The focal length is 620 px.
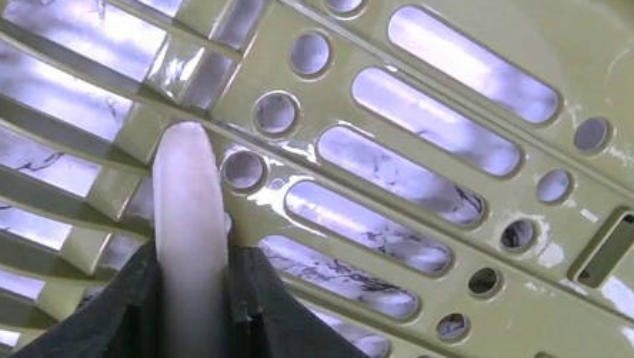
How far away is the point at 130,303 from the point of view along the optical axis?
0.099 metres

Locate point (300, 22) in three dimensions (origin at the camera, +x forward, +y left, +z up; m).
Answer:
(0.138, 0.004, 0.035)

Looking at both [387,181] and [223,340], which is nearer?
[223,340]

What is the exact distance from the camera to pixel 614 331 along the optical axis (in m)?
0.198

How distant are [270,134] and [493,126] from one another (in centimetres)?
5.6

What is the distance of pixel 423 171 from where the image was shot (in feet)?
0.533

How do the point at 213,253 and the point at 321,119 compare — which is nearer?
the point at 213,253

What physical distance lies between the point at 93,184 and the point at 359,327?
0.274 feet

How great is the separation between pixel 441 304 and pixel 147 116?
0.098m

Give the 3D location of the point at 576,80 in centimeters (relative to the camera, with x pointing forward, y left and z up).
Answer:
(16.2, -6.3, 2.4)

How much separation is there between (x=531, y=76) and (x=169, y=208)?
0.094 meters

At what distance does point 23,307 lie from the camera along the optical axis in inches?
5.69

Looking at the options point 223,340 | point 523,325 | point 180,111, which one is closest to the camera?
point 223,340

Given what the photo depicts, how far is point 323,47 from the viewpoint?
14.3 cm

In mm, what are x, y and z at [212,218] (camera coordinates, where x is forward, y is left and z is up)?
(130, 22, -8)

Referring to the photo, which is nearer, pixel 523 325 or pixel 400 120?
pixel 400 120

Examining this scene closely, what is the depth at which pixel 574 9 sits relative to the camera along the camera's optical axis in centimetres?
15.4

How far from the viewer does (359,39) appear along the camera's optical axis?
0.144 meters

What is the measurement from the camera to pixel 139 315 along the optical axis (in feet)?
0.315

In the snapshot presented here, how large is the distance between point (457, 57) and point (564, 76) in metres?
0.029

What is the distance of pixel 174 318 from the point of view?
0.116 meters

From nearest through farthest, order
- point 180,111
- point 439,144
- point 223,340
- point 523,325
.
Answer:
point 223,340 < point 180,111 < point 439,144 < point 523,325
